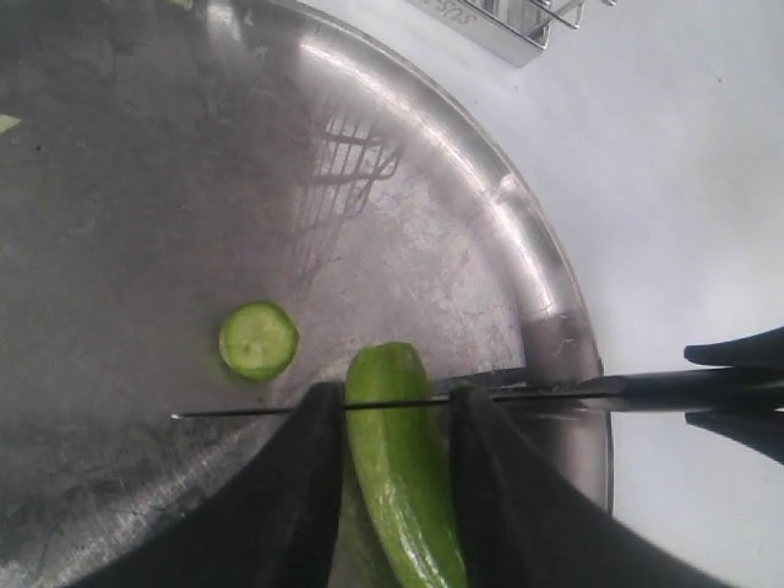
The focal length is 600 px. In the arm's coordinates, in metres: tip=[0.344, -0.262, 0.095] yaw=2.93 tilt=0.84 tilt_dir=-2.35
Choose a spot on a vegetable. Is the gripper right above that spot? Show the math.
Vegetable: pixel (409, 502)
Spot straight below the gripper: (275, 440)
Error right in the image ~ 0.014 m
Error up in the image ~ -0.014 m
Image right, in the arm's axes = (cos(yaw), sin(yaw)) = (cos(2.93), sin(2.93)) = (-0.978, 0.210)
Image up, in the arm's axes = (-sin(yaw), cos(yaw)) = (-0.210, -0.978)
Move = error right * image right + error up * image up = 0.014 * (-0.978, 0.210) + (-0.014) * (-0.210, -0.978) = (-0.011, 0.017) m
Goal = tip + move = (0.344, -0.262) + (-0.011, 0.017) = (0.333, -0.245) m
Length of the move = sqrt((-0.011)**2 + 0.017**2) = 0.02025 m
Lined up (within 0.02 m)? 0.02025 >= 0.02, so no
